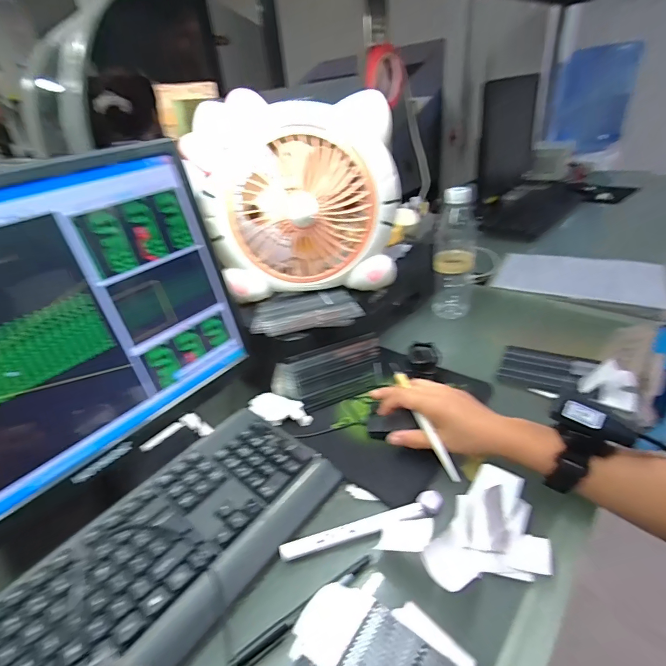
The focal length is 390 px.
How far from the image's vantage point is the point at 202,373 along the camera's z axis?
49.2 cm

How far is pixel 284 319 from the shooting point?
54.8 cm

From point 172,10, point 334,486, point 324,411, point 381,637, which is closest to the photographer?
point 381,637

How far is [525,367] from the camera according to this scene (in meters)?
0.59

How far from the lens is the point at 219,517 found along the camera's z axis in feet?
1.30

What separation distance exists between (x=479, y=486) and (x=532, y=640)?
4.97 inches

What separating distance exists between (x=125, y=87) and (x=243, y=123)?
3.604ft

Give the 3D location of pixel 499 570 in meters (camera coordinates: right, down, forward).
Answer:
(0.149, 0.213, 0.354)

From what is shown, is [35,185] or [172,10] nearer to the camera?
[35,185]

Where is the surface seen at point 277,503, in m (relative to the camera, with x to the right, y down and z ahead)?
(-0.059, 0.180, 0.414)

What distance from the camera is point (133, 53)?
2119 millimetres

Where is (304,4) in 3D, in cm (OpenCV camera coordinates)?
(-14.6, -164.0, 198.1)

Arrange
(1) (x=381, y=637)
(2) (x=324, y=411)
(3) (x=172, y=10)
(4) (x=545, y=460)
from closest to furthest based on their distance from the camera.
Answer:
(1) (x=381, y=637) → (4) (x=545, y=460) → (2) (x=324, y=411) → (3) (x=172, y=10)

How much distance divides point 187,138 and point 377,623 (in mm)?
536

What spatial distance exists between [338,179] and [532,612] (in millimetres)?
487

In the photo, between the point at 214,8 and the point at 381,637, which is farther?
the point at 214,8

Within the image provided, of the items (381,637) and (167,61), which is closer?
(381,637)

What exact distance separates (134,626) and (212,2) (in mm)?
2834

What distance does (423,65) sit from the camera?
1.60 meters

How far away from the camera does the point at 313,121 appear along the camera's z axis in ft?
1.62

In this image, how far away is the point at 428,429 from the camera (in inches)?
17.34

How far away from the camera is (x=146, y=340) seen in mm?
437

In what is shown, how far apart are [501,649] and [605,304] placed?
0.65 meters
